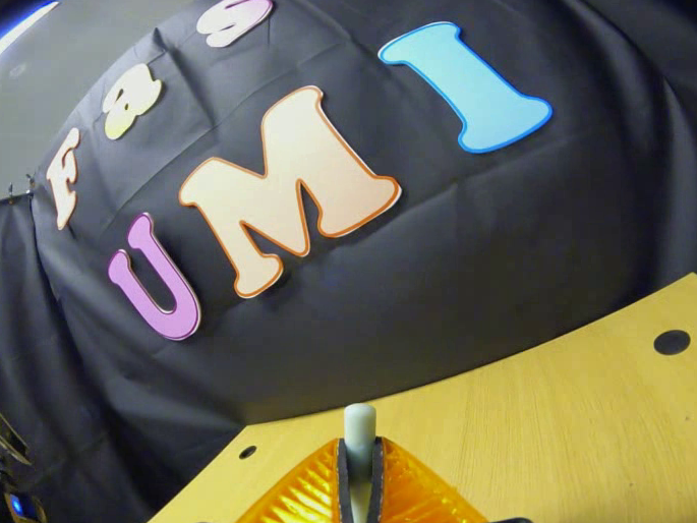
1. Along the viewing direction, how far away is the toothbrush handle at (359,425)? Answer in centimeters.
It's about 11.8 cm away.
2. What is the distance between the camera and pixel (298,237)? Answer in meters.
Estimated at 0.561 m.
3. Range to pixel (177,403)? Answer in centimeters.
Around 72.0 cm.
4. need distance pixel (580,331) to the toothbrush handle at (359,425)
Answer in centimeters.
Somewhere around 45.0 cm.
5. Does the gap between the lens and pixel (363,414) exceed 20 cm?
no
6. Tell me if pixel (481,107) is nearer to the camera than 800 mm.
yes
